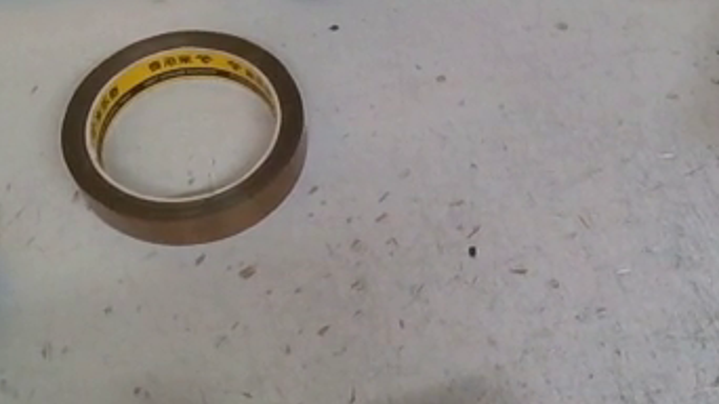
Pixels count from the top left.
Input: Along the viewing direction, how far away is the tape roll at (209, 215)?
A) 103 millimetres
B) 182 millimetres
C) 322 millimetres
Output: C
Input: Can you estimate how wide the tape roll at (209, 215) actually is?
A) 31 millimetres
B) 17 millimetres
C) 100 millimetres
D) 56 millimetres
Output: C
